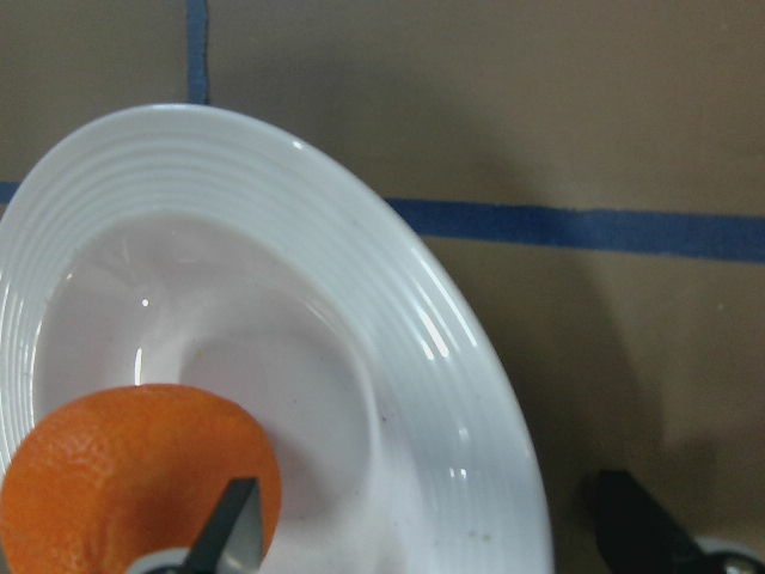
To center the white round plate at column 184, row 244 on the tool axis, the gripper moves 7 cm to the left and 7 cm up.
To face the orange head-on, the arm should shift in its camera frame up.
From the lens, the orange is about 14 cm away.
